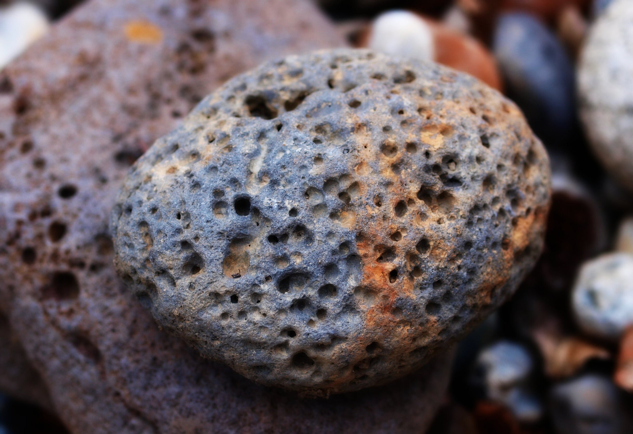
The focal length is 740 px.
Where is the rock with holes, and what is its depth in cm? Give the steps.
Position in the image: (332, 217)
Opposite edges: (117, 261), (547, 173)
Size in pixels = sqrt((547 - 117)^2 + (261 - 173)^2) = 439 px
Actual size ≈ 8.8 cm
Distance from the camera = focal length * actual size / size in pixels = 740 * 8.8 / 439 = 14.8 cm
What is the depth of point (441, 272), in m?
0.147
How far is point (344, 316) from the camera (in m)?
0.144
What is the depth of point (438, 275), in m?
0.147
